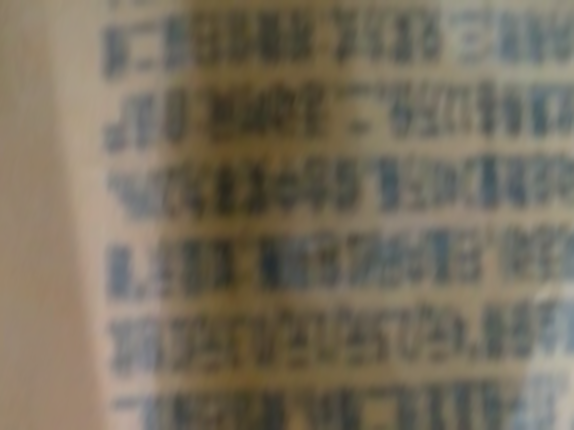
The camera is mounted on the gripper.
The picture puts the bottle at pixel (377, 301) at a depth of 0.054 meters.
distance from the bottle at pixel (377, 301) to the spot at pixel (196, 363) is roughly 0.013 meters
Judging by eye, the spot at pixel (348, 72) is 0.055 meters from the camera.
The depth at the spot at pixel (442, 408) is 0.053 meters.
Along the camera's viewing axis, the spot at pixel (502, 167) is 0.055 meters out.
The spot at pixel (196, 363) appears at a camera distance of 0.053 meters.
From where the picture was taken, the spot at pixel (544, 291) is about 0.054 meters away.
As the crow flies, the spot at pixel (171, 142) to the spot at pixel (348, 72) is 0.013 meters.
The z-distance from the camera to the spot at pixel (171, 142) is 0.056 meters.
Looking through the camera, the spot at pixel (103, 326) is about 0.055 meters away.
